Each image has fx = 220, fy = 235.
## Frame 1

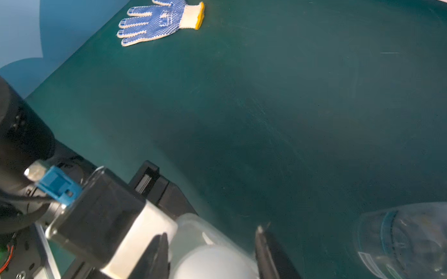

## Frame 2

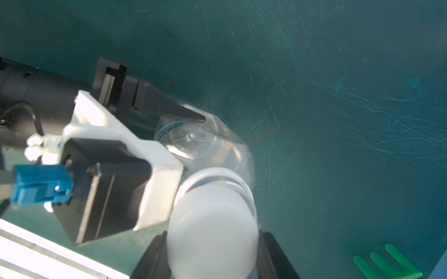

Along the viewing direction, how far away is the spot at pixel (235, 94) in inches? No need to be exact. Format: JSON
{"answer_in": 10}
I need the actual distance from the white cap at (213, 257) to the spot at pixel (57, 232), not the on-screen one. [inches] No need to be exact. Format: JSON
{"answer_in": 10}
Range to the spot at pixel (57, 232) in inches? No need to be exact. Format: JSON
{"answer_in": 9}
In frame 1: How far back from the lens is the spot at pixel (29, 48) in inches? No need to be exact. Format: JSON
{"answer_in": 19}
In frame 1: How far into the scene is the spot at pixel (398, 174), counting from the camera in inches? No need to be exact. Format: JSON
{"answer_in": 12}
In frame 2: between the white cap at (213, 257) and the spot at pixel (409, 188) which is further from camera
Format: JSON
{"answer": "spot at pixel (409, 188)"}
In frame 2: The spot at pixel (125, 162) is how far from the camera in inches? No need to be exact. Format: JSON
{"answer_in": 4}
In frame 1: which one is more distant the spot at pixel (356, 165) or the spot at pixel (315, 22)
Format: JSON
{"answer": "spot at pixel (315, 22)"}
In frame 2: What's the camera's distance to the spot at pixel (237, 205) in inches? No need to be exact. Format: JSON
{"answer_in": 4}
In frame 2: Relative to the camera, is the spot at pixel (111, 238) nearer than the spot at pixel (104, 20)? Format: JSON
{"answer": false}
